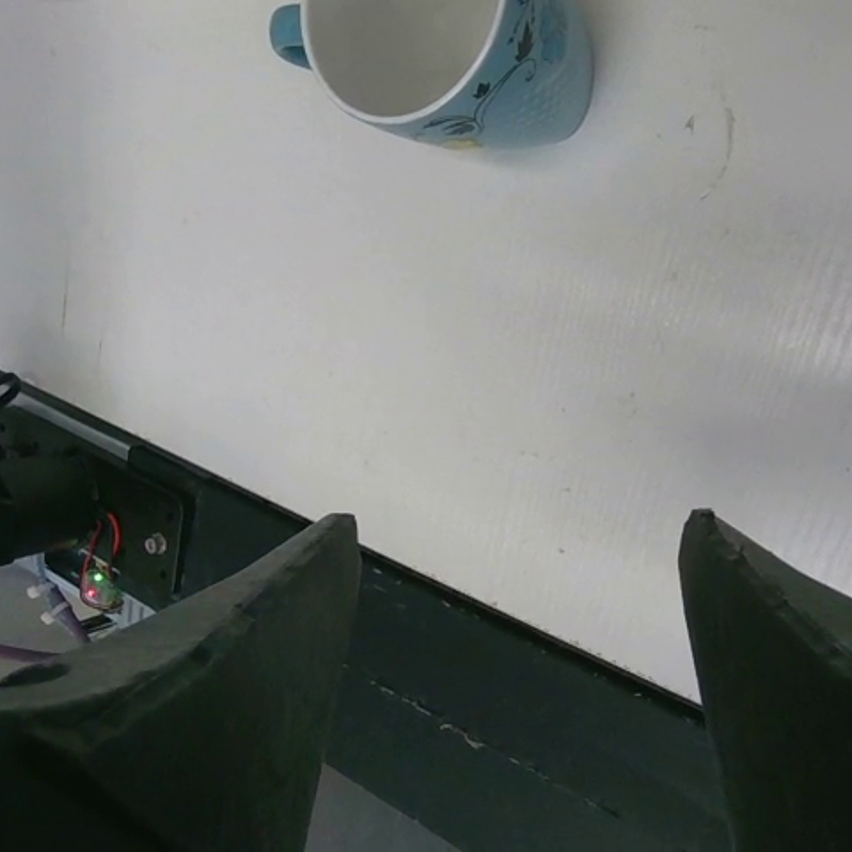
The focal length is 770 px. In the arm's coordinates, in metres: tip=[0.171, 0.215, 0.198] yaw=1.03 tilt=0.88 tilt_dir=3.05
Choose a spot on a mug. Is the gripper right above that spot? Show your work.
Mug: pixel (433, 57)
Spot straight below the gripper: (737, 431)
Gap right in the image ≈ -0.118 m
Gap up in the image ≈ 0.154 m
Image right, in the arm's axes = (cos(yaw), sin(yaw)) = (cos(1.03), sin(1.03)) = (0.515, 0.857)
Image up, in the arm's axes = (-sin(yaw), cos(yaw)) = (-0.857, 0.515)
Move = gap right × image right + gap up × image up = -0.118 × (0.515, 0.857) + 0.154 × (-0.857, 0.515) = (-0.193, -0.022) m
Goal = tip + move = (0.171, 0.215) + (-0.193, -0.022) = (-0.022, 0.193) m
Distance to move = √((-0.193)² + (-0.022)²) = 0.194 m
Lined up (within 0.02 m)? 0.194 ≥ 0.02, so no
